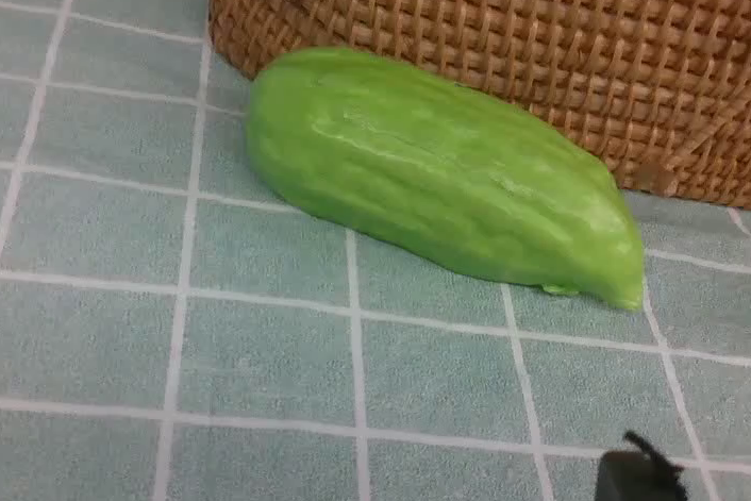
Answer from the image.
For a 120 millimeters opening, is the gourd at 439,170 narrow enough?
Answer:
yes
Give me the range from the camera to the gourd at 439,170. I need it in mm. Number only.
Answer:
275
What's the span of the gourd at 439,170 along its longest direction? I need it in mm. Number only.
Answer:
127
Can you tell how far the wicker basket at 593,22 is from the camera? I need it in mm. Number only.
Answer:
279
